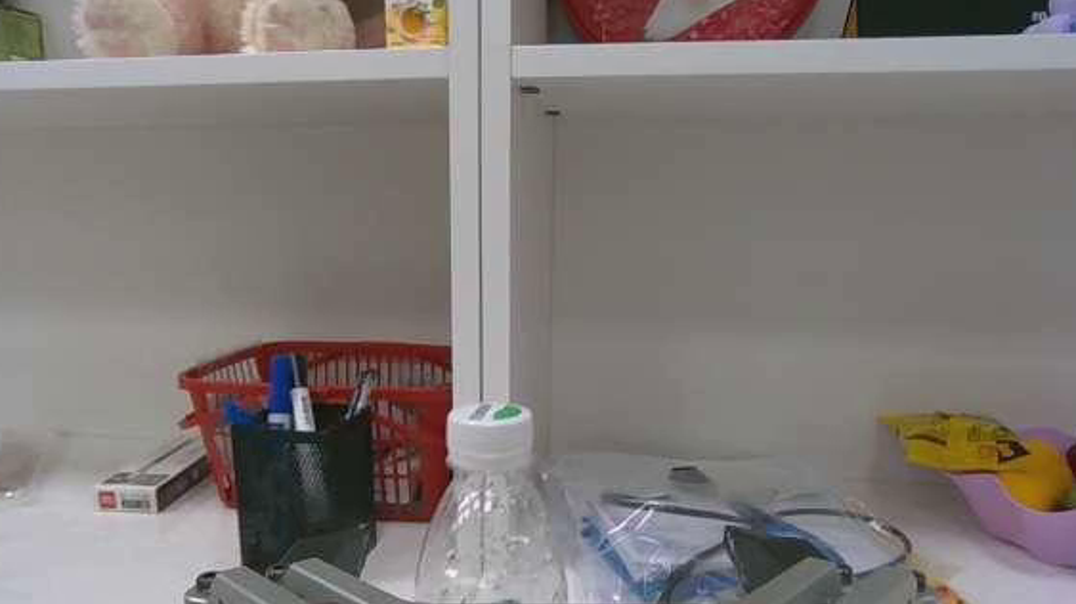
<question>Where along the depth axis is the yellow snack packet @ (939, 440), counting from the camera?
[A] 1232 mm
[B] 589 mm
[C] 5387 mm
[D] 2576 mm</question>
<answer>[B]</answer>
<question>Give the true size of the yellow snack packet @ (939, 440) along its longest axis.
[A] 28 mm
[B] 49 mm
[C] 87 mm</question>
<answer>[C]</answer>
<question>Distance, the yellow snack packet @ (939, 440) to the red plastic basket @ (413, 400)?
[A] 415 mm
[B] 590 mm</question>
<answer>[A]</answer>
